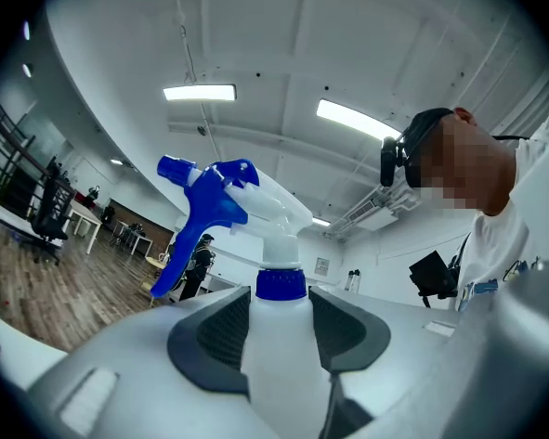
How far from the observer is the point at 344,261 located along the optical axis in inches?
161.52

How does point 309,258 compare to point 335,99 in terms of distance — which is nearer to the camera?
point 335,99

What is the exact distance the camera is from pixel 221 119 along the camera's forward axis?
2370 millimetres

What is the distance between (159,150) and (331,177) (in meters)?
4.113

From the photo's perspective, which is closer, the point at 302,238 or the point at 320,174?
the point at 320,174

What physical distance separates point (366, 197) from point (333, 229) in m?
2.067

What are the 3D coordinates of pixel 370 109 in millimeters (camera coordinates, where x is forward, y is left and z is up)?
(1463, -1362, 1594)

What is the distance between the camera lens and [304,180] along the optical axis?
3.105 metres

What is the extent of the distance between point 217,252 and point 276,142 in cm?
362.6

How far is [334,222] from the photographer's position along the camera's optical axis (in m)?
3.611

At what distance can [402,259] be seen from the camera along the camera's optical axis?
6.575 feet

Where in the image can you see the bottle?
(279,375)

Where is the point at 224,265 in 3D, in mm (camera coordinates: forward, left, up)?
(4154, 1575, -1451)

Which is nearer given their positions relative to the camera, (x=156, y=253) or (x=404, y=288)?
(x=404, y=288)

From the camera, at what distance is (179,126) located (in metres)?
2.585

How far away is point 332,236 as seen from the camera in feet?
14.627

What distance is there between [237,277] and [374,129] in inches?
178.70

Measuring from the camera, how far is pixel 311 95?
1608mm
